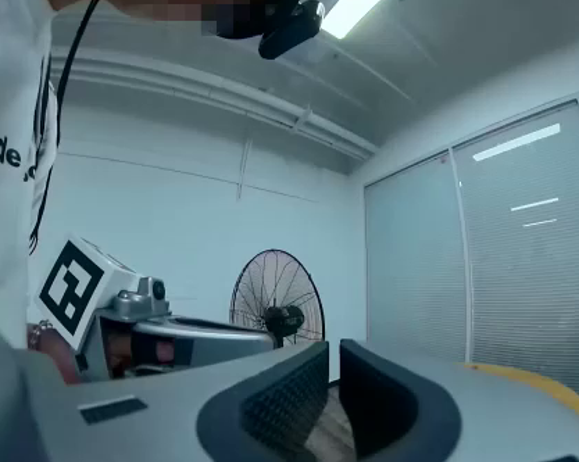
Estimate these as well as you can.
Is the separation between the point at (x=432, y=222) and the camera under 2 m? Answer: Yes.
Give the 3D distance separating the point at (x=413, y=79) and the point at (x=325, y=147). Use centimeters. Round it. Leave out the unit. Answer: 138
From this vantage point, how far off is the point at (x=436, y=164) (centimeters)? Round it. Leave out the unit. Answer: 156
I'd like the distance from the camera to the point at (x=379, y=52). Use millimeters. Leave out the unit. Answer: 1726
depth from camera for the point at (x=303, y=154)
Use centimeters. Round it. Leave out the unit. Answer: 249
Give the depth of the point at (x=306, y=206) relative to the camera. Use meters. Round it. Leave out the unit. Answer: 2.34
